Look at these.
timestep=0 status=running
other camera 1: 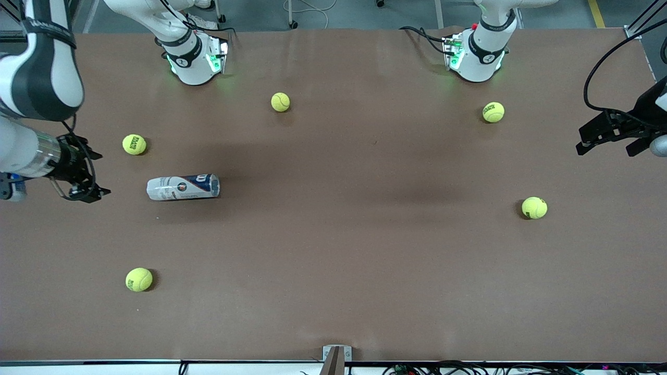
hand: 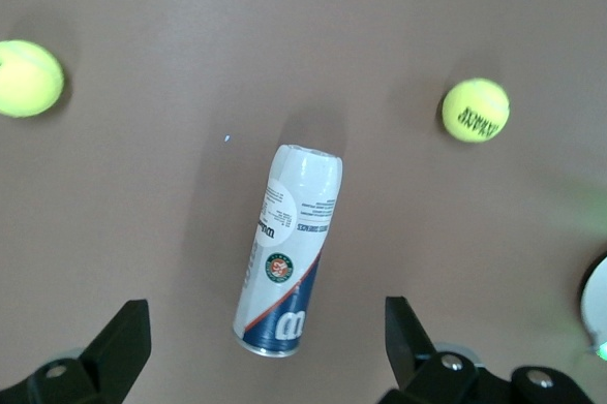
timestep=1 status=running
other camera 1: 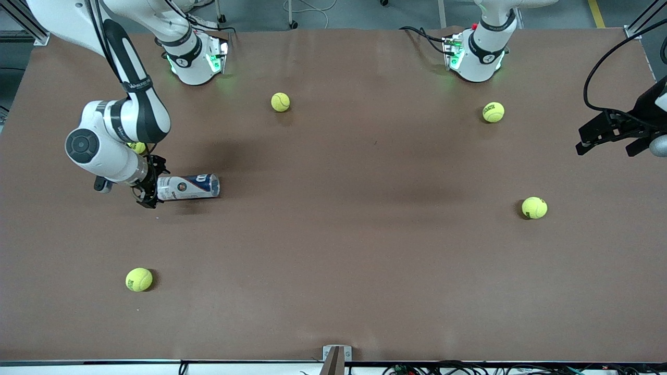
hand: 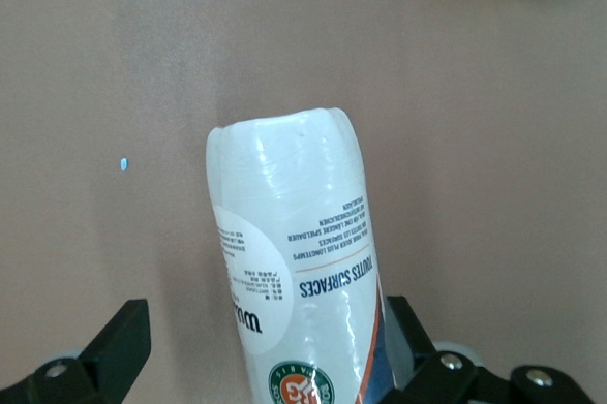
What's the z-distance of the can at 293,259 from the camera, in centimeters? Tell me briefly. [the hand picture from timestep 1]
Its depth is about 16.6 centimeters.

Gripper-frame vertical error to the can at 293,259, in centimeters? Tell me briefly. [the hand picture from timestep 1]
Approximately 1.7 centimeters up.

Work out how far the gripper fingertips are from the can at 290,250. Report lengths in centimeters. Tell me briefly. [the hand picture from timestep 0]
Approximately 23.5 centimeters.

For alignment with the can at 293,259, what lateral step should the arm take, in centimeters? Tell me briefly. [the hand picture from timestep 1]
Probably 1.0 centimeters to the right.

